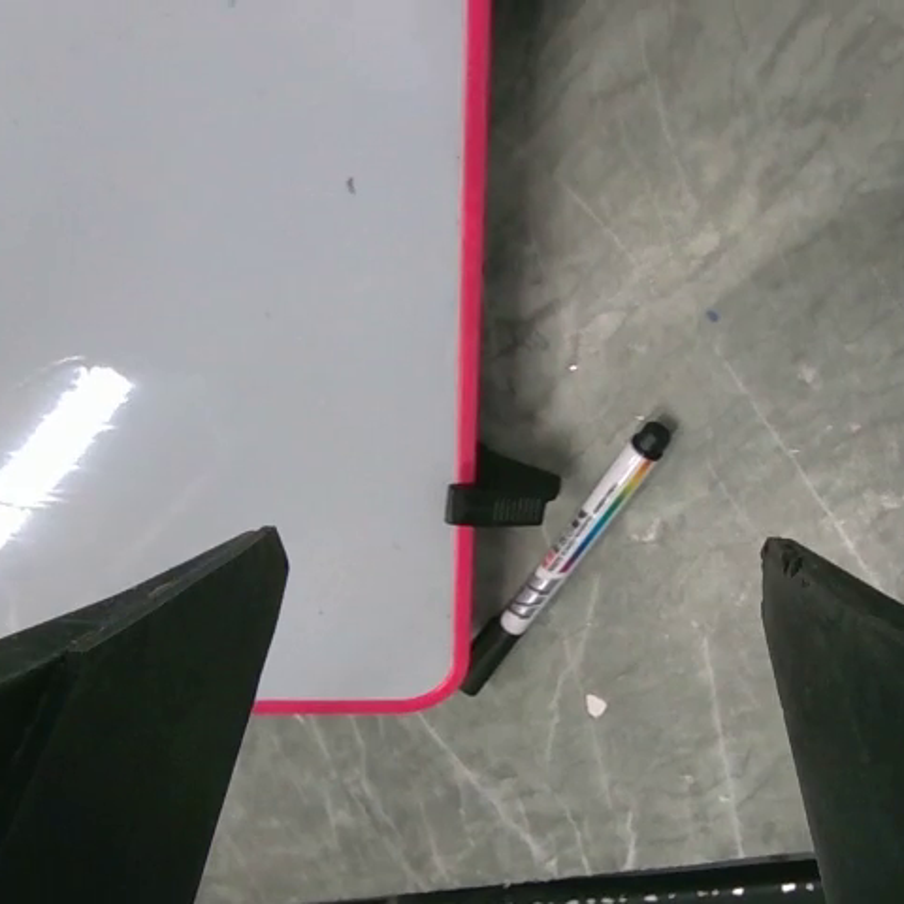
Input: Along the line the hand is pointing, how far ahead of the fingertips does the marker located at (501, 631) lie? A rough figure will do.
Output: 59 mm.
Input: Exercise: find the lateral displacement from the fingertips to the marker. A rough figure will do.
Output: That's 11 mm to the left.
